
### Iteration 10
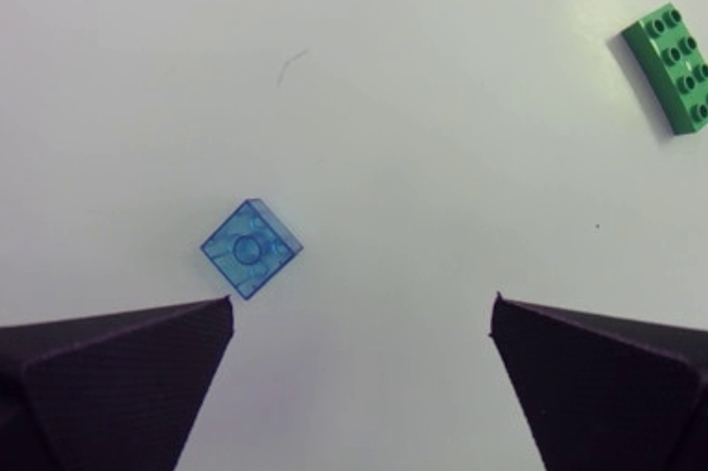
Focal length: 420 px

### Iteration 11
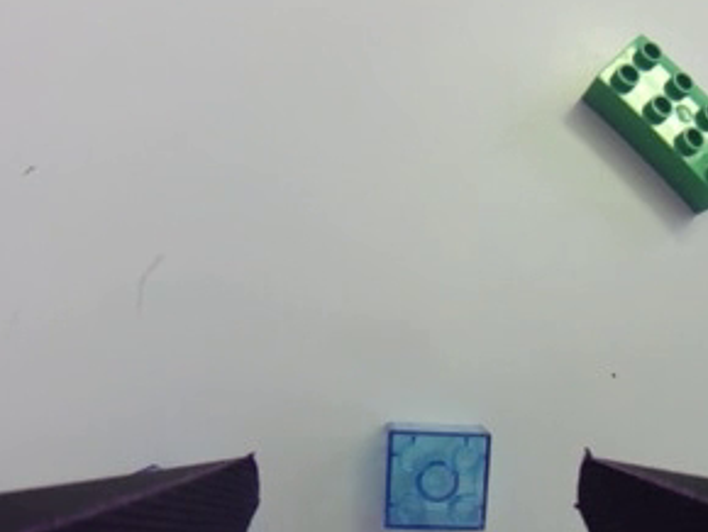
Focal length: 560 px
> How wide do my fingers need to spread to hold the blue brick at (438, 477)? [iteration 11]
About 0.030m.
